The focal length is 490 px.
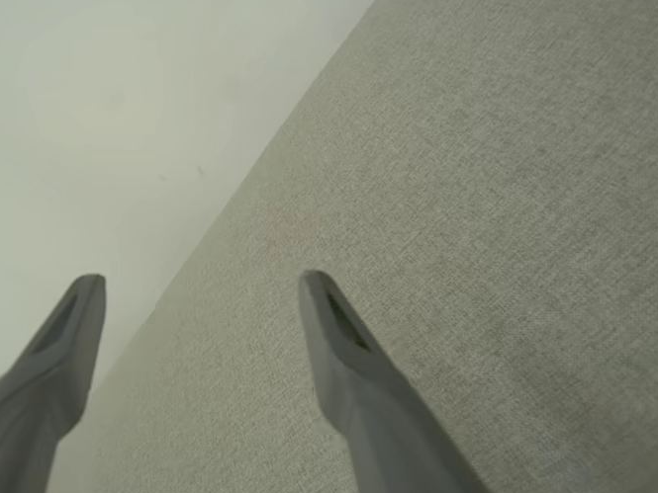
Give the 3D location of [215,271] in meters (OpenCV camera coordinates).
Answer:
(-0.093, 0.020, 0.393)

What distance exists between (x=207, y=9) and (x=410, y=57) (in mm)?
311

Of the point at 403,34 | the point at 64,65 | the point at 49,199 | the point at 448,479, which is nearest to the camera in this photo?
the point at 448,479

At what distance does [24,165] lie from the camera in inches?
21.45

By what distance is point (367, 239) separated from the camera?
25.8 centimetres

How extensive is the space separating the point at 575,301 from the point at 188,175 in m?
0.52

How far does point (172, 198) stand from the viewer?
2.022 feet

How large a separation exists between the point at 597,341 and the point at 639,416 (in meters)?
0.02

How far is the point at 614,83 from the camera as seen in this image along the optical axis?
0.651 ft

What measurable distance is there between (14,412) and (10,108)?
22.80 inches

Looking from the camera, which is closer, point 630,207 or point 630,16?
point 630,207

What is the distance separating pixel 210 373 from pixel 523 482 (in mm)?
208

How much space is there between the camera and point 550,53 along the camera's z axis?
0.745ft

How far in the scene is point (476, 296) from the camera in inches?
7.84

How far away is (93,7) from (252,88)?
0.639 feet

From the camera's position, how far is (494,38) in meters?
0.26

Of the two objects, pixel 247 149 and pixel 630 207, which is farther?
pixel 247 149

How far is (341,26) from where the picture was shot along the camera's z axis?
571mm

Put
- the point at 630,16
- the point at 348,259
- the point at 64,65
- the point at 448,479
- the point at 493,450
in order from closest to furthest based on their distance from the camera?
the point at 448,479 → the point at 493,450 → the point at 630,16 → the point at 348,259 → the point at 64,65

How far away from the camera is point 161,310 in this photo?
46.7cm

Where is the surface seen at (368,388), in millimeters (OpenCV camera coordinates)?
(6, 24, 82)

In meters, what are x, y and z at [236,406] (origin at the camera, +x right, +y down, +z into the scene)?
(-0.053, 0.094, 0.276)
